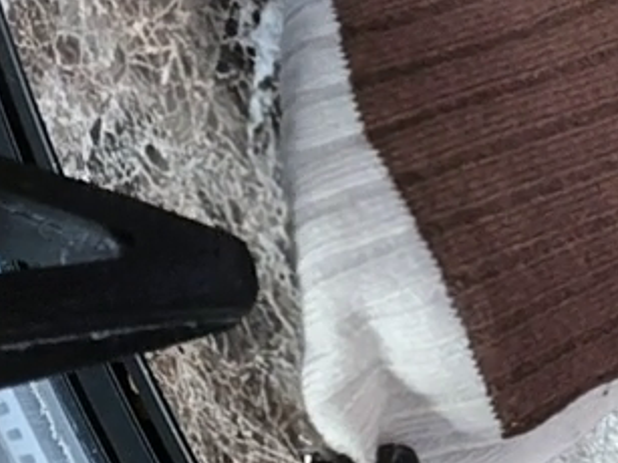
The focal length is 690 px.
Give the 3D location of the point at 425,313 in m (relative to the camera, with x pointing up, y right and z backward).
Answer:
(-0.010, 0.014, -0.082)

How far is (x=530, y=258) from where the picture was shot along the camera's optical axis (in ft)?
0.270

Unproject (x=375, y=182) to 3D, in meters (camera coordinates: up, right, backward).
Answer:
(0.006, 0.008, -0.087)

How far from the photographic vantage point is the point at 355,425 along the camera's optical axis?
81mm

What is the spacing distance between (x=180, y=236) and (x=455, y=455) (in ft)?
0.145

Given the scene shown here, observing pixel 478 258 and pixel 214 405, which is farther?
pixel 214 405

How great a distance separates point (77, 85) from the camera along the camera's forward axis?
0.161 metres

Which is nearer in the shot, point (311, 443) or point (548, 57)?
point (548, 57)

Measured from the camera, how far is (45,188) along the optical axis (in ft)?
0.279

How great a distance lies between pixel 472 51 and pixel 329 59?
1.9 centimetres

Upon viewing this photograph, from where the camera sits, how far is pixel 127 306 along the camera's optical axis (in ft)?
0.228

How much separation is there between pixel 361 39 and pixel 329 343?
0.040m

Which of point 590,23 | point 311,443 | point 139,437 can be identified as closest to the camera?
point 590,23

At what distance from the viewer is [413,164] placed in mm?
86

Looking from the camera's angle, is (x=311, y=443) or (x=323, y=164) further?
(x=311, y=443)

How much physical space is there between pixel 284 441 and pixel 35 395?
0.111 metres

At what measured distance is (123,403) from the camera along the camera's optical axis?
188 millimetres

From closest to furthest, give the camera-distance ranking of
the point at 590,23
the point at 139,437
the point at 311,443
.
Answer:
the point at 590,23, the point at 311,443, the point at 139,437

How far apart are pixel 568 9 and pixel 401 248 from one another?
37 mm

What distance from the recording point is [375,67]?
89mm

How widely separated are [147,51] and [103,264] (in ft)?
0.265

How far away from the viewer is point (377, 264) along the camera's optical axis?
8.4 centimetres

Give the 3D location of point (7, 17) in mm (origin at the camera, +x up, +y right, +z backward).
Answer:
(60, -85, -176)
